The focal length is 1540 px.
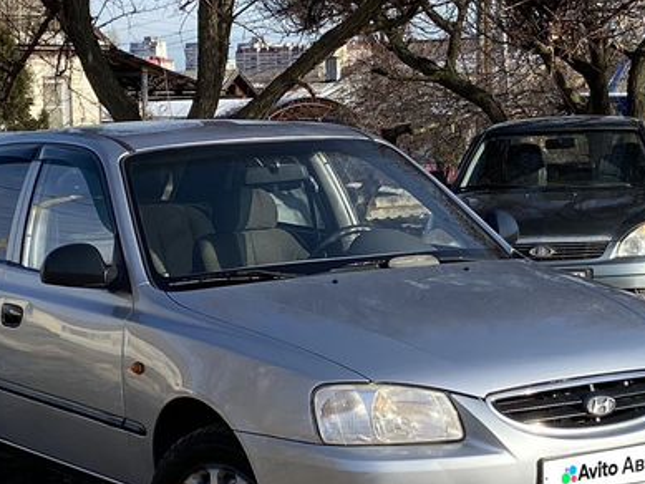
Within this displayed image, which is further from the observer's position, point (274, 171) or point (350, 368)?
point (274, 171)

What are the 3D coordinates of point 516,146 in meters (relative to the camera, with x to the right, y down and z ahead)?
(1.56, -0.77, 12.40)

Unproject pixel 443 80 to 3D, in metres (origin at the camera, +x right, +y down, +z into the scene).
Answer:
(1.32, -1.77, 16.89)

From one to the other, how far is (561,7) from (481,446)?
7.61 m

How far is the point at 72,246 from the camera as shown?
570cm

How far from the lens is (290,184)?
20.3 ft

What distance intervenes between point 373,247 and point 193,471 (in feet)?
4.18

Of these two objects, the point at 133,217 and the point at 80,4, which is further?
the point at 80,4

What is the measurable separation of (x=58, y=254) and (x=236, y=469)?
1.22 metres

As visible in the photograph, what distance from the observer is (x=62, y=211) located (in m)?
6.31

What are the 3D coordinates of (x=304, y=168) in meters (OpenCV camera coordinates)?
(-0.07, -0.30, 6.28)

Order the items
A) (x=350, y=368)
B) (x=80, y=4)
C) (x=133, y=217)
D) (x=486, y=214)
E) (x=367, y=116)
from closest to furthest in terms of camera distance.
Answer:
(x=350, y=368) < (x=133, y=217) < (x=486, y=214) < (x=80, y=4) < (x=367, y=116)

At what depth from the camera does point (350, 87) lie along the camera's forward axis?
26.6m

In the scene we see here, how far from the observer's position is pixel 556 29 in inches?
459

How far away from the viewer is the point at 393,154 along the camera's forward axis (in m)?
6.72

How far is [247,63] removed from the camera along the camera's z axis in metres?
54.6

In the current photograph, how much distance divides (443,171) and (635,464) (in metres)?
15.7

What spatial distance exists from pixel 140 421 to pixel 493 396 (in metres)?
1.42

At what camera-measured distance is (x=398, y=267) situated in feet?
18.9

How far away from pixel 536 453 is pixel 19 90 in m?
23.1

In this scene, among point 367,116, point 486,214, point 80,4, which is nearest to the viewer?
point 486,214

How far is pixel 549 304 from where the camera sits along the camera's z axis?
5303 mm
